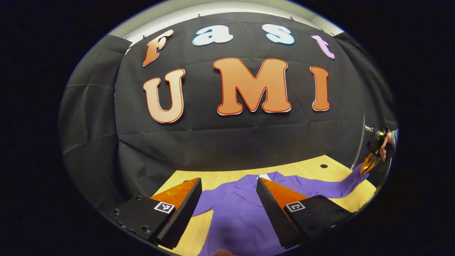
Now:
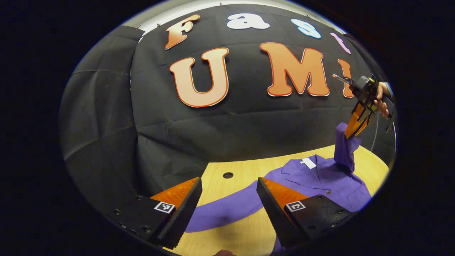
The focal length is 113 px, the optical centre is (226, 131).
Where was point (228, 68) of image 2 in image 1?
[184, 88]
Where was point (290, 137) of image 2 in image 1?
[247, 153]
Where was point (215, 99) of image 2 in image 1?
[174, 117]
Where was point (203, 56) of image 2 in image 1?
[166, 77]
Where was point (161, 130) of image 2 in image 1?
[136, 139]
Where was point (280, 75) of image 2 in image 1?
[231, 93]
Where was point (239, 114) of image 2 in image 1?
[194, 130]
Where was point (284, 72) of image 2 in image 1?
[235, 89]
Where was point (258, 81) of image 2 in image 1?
[211, 100]
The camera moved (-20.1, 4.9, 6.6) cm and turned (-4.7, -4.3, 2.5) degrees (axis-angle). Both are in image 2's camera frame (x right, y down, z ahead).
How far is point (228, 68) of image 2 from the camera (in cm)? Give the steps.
Same point in image 1: (184, 88)
Lens distortion: too large to triangulate
Depth by eye ≈ 45.8 cm
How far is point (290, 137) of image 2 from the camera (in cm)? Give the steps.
Same point in image 1: (247, 153)
Lens distortion: too large to triangulate
Depth by eye ≈ 59.8 cm
